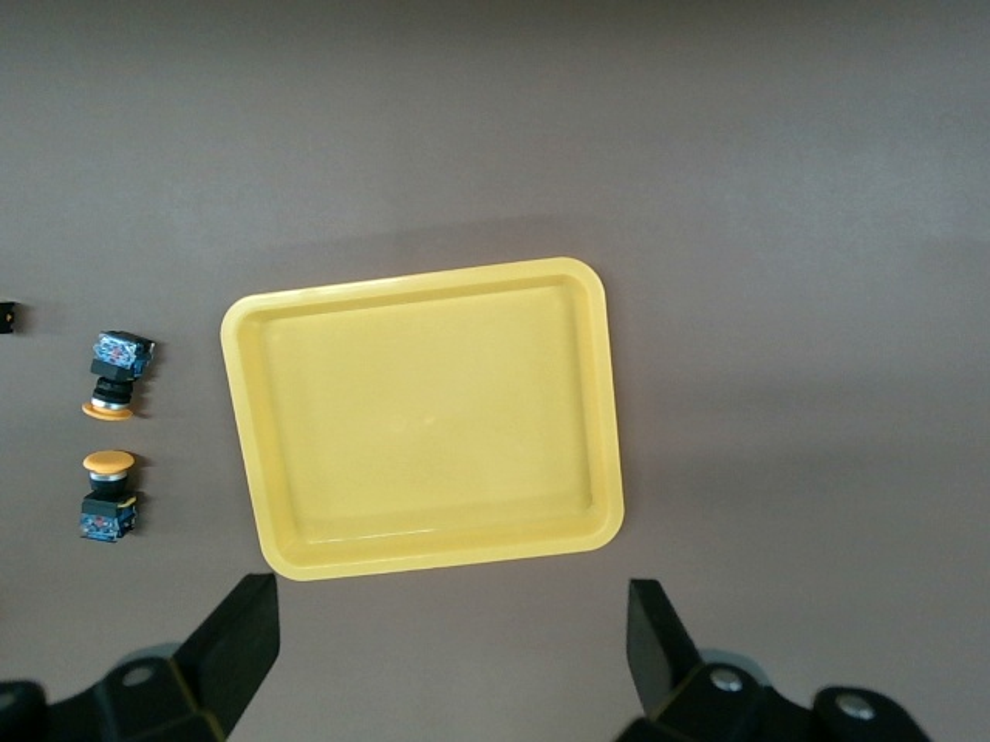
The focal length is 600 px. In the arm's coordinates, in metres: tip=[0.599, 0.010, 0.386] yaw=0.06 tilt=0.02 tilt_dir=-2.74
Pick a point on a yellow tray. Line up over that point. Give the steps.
Yellow tray: at (427, 416)
Spot straight below the gripper: (492, 386)
Error right in the image ≈ -0.060 m
Error up in the image ≈ -0.027 m
Image right, in the arm's axes = (cos(yaw), sin(yaw)) = (cos(0.06), sin(0.06)) = (0.998, 0.060)
Image up, in the arm's axes = (-sin(yaw), cos(yaw)) = (-0.060, 0.998)
Move = error right × image right + error up × image up = -0.060 × (0.998, 0.060) + (-0.027) × (-0.060, 0.998) = (-0.058, -0.031) m
Target = tip + move = (0.599, 0.010) + (-0.058, -0.031) = (0.541, -0.021) m
Length of the move = √((-0.058)² + (-0.031)²) = 0.066 m
Lined up before the move (within 0.02 m)? 0.066 ≥ 0.02, so no
